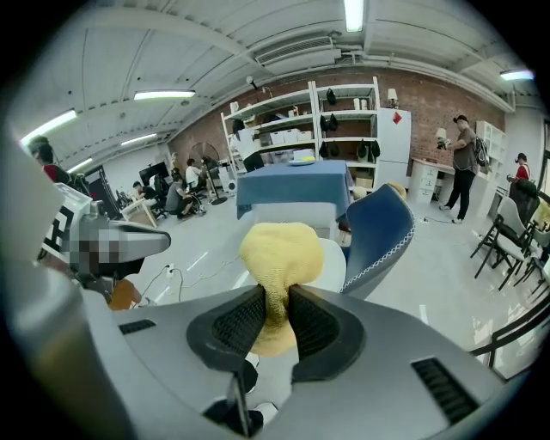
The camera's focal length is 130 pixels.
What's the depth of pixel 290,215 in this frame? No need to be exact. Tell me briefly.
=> Maybe 1.9 m.
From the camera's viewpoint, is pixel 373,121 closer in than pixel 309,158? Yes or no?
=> No.
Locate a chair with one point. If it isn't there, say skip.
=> 378,228
